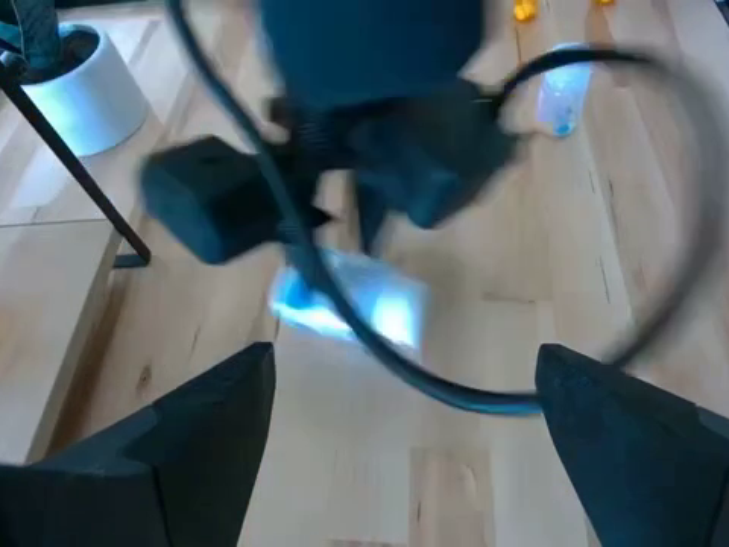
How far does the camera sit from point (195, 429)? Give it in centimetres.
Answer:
6.8 centimetres.
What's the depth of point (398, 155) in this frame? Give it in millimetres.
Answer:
About 199 millimetres from the camera.
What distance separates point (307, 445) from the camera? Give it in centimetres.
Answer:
Estimated at 29.4 centimetres.
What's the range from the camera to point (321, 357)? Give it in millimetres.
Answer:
It's 323 millimetres away.
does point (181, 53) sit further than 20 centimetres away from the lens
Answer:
Yes
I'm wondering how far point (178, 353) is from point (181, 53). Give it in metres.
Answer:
Around 0.350 metres, point to point.
